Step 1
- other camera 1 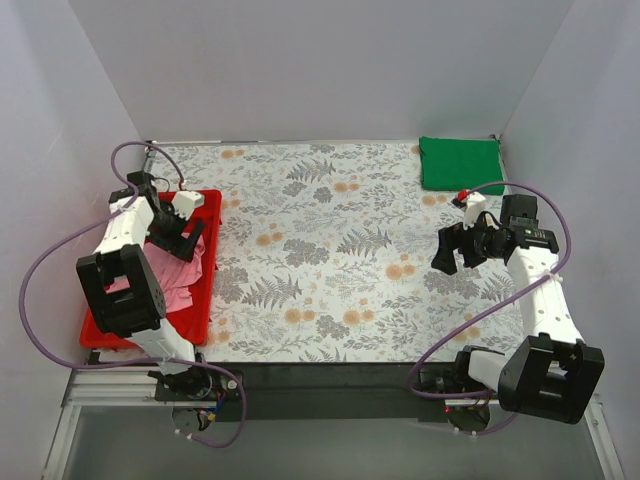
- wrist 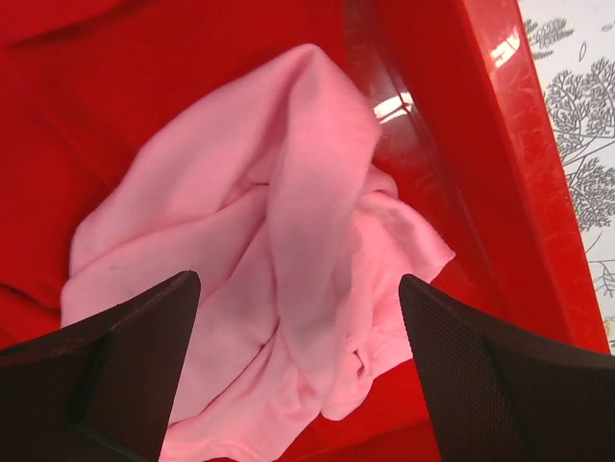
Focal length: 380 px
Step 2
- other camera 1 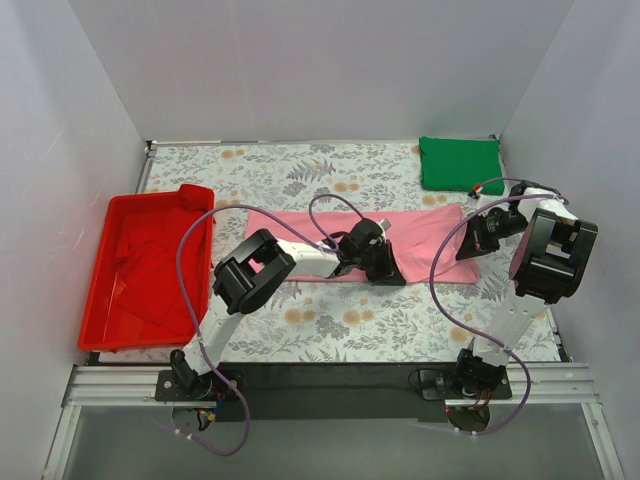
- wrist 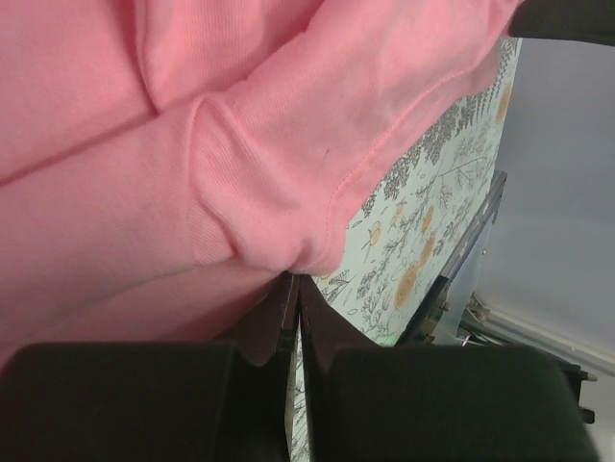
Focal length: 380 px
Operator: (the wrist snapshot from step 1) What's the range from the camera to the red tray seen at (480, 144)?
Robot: About 12.8cm.
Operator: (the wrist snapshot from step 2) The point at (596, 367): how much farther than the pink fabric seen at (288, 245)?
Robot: About 47.3cm.
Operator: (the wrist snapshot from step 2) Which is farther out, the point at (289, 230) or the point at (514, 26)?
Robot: The point at (514, 26).
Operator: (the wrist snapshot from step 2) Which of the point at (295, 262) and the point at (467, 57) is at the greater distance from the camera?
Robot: The point at (467, 57).
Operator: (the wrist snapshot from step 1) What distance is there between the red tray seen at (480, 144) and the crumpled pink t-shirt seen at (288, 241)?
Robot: About 8.0cm.
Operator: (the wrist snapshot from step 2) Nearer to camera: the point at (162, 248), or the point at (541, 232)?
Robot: The point at (162, 248).
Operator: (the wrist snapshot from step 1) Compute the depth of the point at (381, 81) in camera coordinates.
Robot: About 16.0cm.
